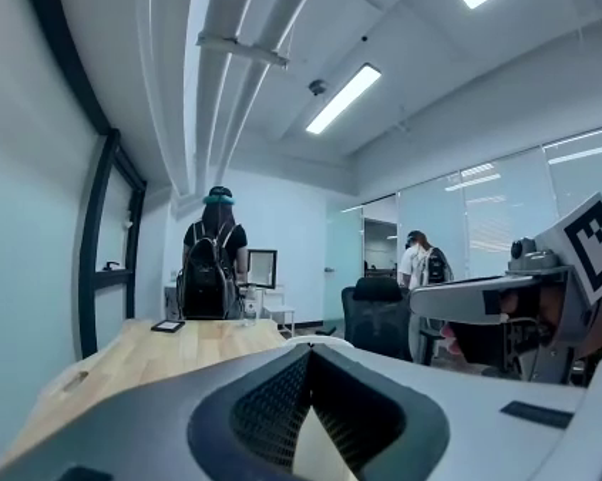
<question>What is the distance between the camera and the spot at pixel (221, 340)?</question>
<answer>~2.7 feet</answer>
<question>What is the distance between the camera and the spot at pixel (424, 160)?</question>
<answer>~9.7 feet</answer>
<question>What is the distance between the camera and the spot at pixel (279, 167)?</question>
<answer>~12.1 feet</answer>
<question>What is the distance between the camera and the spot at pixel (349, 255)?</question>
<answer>~13.7 feet</answer>
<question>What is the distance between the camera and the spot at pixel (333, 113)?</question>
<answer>~7.7 feet</answer>
